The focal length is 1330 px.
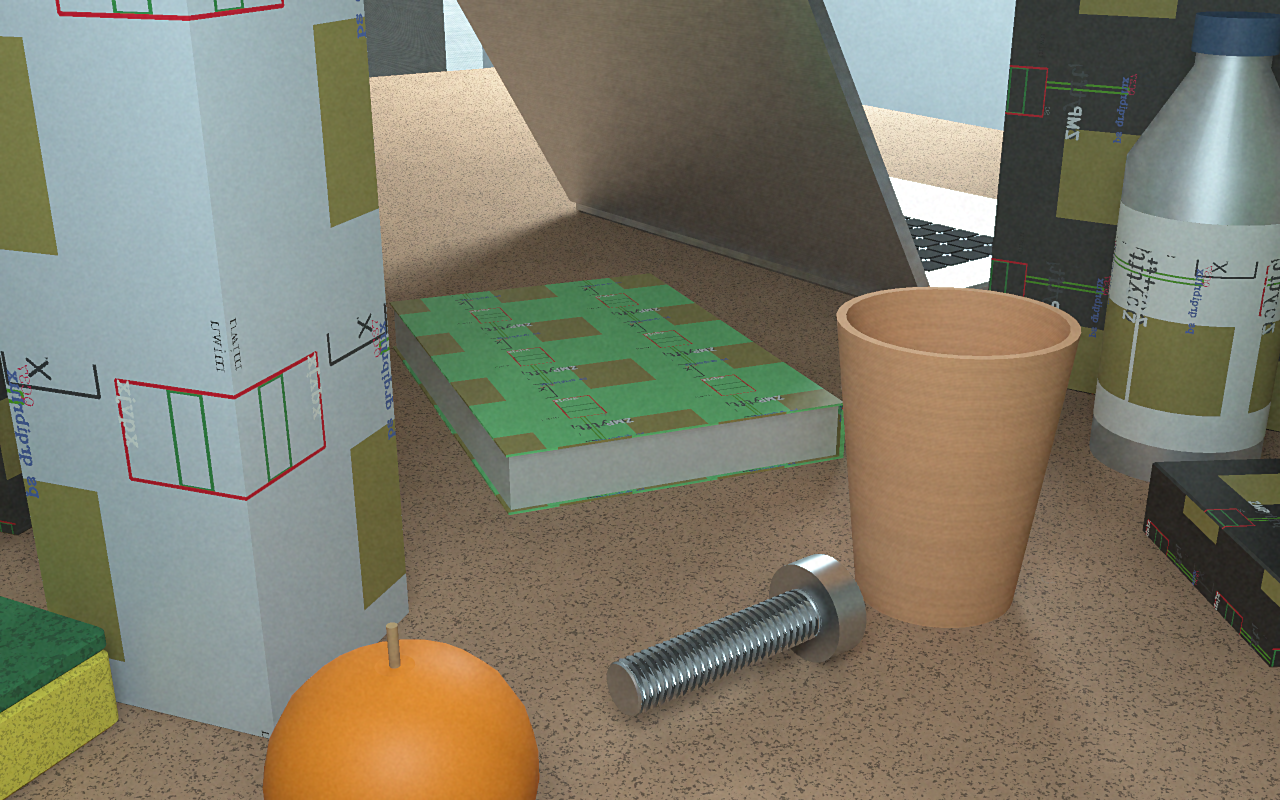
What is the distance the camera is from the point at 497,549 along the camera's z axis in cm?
46.7

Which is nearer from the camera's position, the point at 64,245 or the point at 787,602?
the point at 64,245

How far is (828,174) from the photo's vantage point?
0.686 metres

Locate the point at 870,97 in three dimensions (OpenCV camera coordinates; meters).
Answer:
(0.600, -0.788, 3.455)

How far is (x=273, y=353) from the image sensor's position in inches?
13.32

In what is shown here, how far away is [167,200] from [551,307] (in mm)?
349

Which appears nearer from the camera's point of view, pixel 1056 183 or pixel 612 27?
pixel 1056 183

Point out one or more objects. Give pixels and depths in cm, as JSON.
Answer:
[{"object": "bottle", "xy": [1197, 263], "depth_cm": 48.4}, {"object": "laptop", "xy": [728, 138], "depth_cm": 73.3}]

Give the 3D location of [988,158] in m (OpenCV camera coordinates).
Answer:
(0.299, -0.207, 1.139)

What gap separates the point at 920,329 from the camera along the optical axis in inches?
17.37

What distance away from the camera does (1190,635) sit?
41.2 centimetres

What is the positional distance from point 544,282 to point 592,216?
17.0 centimetres

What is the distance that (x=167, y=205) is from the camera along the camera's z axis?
1.025 feet

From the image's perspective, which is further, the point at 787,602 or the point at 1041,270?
the point at 1041,270

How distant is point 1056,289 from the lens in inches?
23.73

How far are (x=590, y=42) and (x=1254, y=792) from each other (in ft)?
1.833

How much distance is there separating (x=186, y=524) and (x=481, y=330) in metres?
0.286

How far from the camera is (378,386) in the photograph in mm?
390
